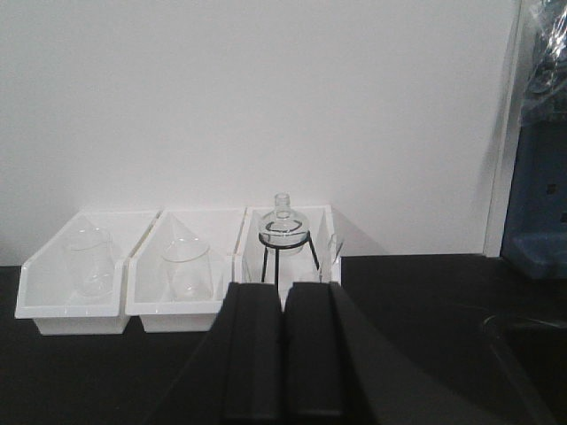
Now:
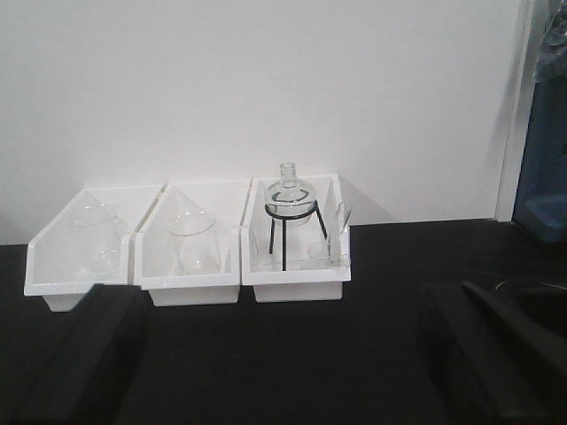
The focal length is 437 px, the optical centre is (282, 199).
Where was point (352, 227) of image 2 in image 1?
[343, 258]
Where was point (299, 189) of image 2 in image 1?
[292, 219]
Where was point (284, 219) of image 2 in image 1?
[277, 248]
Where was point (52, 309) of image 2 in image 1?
[42, 332]
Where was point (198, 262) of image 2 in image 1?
[190, 289]
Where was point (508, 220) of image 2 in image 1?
[496, 255]
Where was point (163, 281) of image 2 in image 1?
[154, 306]
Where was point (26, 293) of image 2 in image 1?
[17, 315]
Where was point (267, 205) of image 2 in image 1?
[260, 234]
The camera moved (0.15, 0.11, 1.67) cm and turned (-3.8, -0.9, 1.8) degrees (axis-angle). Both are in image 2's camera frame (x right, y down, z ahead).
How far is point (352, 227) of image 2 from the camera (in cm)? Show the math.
Same point in image 1: (343, 258)
Lens distortion: small
Corrected for the turn = (343, 258) rotated by (3.8, 0.9, -1.8) degrees = (351, 227)
Shift in x = 351 - 352 = -1 px, too small to triangulate
Depth by eye ~ 83.5 cm
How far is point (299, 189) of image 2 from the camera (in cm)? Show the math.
Same point in image 1: (292, 219)
Lens distortion: small
Corrected for the turn = (292, 219) rotated by (3.8, 0.9, -1.8) degrees = (299, 190)
Shift in y = 190 - 189 = 1 px, too small to triangulate
Depth by eye ~ 65.1 cm
